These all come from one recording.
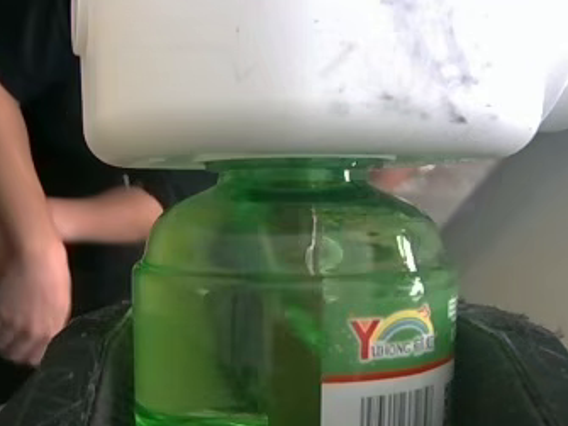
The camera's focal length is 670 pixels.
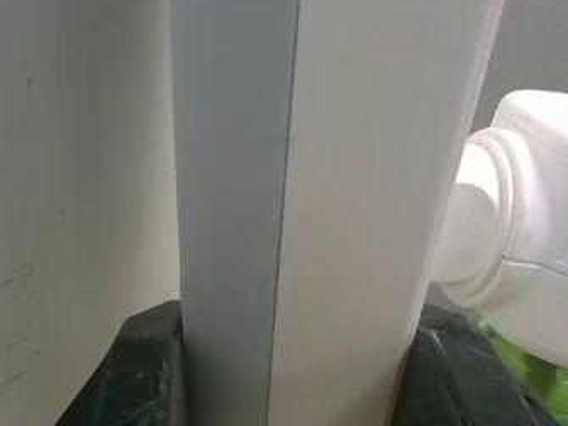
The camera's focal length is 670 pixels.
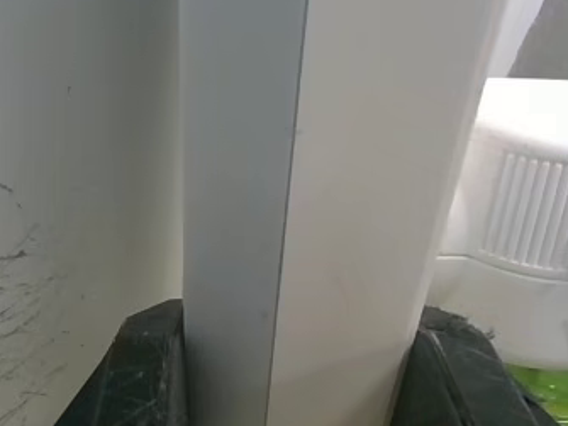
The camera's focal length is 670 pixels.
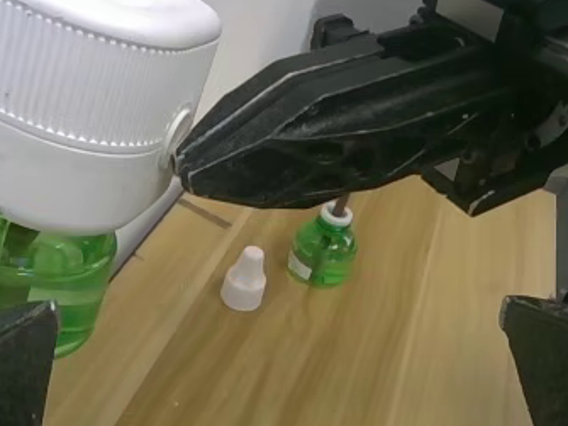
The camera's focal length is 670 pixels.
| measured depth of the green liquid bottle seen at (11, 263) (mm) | 115 |
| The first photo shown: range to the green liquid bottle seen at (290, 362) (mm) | 74 |
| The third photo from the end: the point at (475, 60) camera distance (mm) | 66 |
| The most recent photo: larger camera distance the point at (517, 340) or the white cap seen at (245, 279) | white cap seen at (245, 279) |
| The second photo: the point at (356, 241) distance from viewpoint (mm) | 71 |
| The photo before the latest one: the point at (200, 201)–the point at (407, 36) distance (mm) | 26 |
